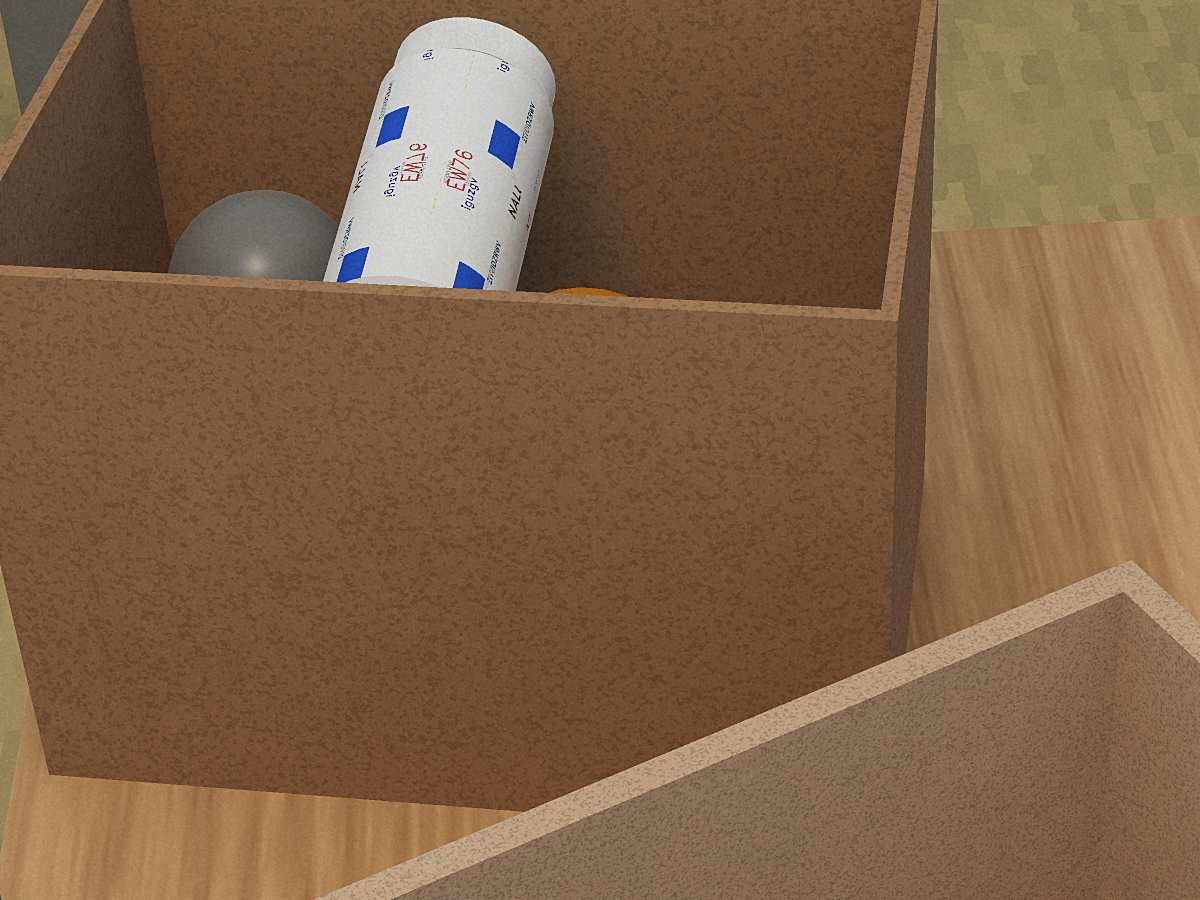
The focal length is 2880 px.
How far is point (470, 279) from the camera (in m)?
0.92
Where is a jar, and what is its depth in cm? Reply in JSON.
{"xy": [450, 162], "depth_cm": 94.2}
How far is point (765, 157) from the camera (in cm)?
105.5
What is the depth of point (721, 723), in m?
0.97
